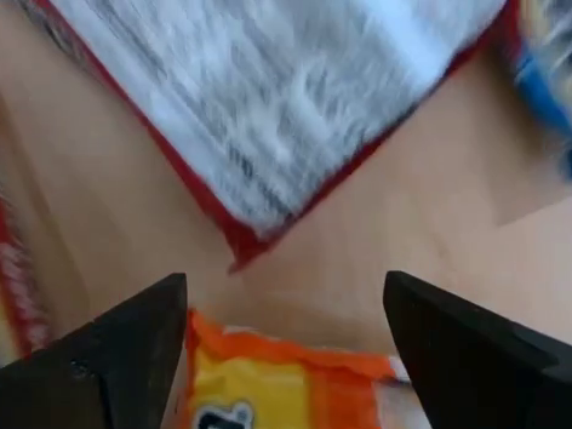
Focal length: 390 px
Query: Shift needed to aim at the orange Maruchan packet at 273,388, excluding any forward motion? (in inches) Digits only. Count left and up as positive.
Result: (0.1, -0.9)
